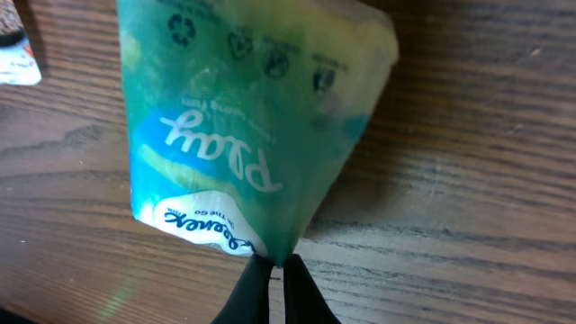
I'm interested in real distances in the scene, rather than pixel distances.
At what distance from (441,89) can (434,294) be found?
0.073m

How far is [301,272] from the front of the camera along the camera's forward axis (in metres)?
0.078

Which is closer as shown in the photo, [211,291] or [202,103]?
[202,103]

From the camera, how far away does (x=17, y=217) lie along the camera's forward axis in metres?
0.164

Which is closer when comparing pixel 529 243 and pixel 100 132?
pixel 529 243

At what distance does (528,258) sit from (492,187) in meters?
0.027

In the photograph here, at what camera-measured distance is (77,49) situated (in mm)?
95

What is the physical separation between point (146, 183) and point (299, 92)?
45 mm

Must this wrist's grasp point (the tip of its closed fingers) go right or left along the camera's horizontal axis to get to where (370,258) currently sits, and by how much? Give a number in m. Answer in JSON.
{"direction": "right", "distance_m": 0.030}

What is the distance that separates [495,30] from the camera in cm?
6.1

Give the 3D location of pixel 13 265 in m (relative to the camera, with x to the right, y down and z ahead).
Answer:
(-0.185, 0.071, 0.197)

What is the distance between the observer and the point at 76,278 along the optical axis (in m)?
0.180

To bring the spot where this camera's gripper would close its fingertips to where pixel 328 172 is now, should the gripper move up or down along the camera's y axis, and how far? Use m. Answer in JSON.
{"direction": "up", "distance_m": 0.032}

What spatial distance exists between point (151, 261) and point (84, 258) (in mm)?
52

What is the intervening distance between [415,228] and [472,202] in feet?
0.058

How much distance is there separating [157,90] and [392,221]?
0.249 ft

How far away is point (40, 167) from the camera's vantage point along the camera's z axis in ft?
0.441

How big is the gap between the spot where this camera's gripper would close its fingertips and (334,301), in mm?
38

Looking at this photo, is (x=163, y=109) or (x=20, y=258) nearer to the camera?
(x=163, y=109)

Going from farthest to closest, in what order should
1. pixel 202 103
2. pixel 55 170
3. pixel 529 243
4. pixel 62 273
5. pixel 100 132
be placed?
pixel 62 273
pixel 55 170
pixel 100 132
pixel 529 243
pixel 202 103

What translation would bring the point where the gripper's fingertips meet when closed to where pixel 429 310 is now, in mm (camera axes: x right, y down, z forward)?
(53, 20, 10)

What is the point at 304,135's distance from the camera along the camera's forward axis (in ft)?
0.215

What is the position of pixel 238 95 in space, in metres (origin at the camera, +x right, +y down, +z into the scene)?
(-0.010, -0.013, 0.060)

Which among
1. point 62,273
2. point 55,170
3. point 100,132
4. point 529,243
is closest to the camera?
point 529,243

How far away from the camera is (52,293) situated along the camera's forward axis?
0.665 feet

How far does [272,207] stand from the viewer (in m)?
0.072

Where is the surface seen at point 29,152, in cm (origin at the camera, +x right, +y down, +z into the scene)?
(-11.6, -0.4, 13.1)
